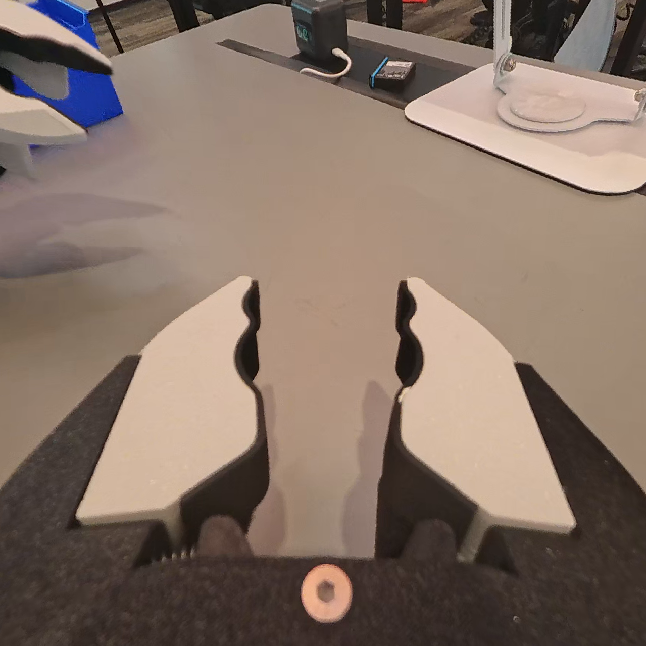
The estimated distance from the surface at (507, 527) to the surface at (144, 610) is 0.05 m.
The surface at (393, 38) lies at roughly 0.54 m from the camera.
Looking through the camera, the surface at (84, 68) is about 0.24 m away.
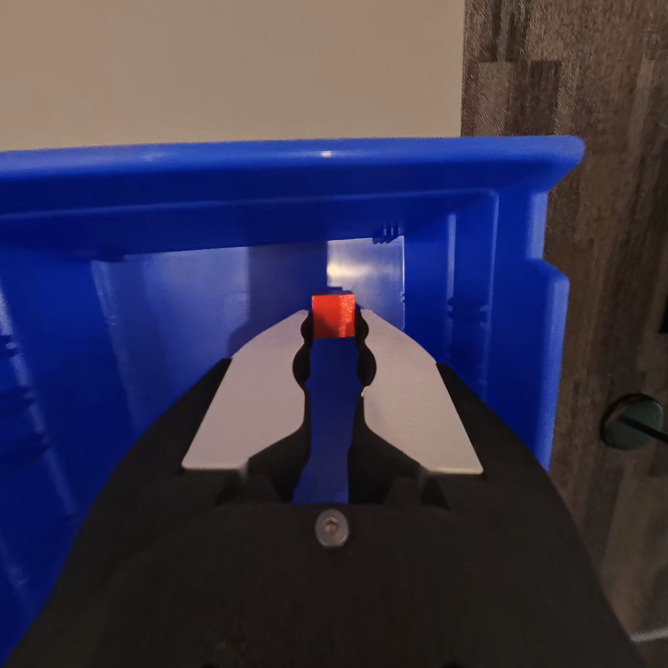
The estimated distance from the surface at (86, 450) to the surface at (241, 68) is 0.22 m.
The surface at (86, 450) lies at roughly 0.15 m from the camera.
Looking through the camera, the surface at (580, 526) is about 1.25 m away.
